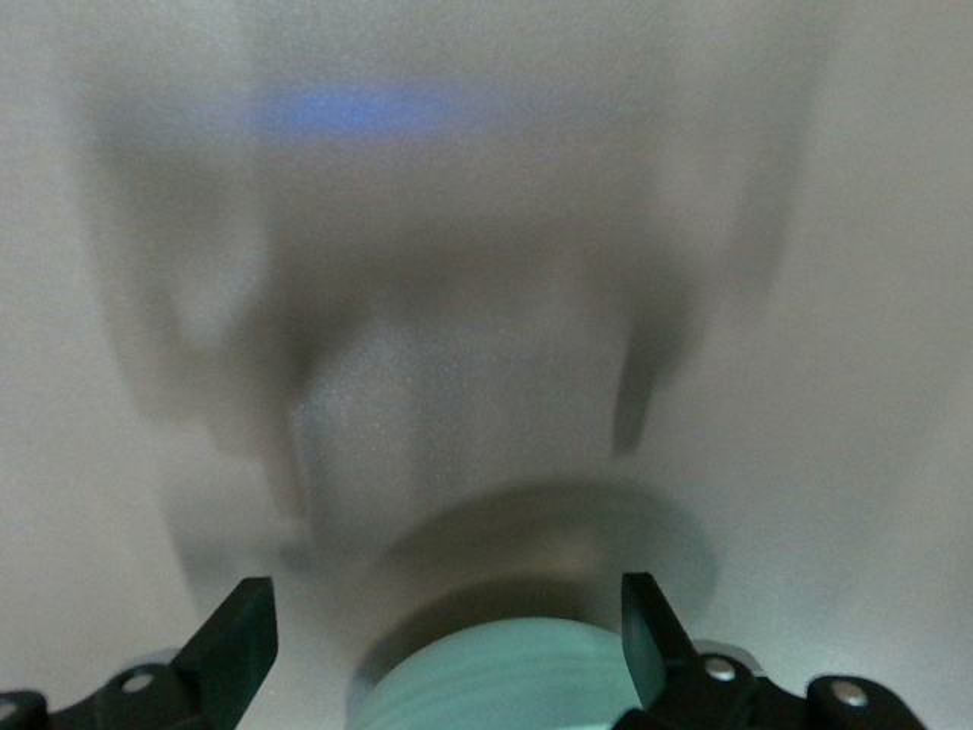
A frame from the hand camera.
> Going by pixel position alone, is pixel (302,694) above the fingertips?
No.
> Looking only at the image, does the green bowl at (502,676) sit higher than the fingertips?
No.
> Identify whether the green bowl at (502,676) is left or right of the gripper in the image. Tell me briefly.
Aligning the TCP with the green bowl at (502,676) requires a shift to the right.
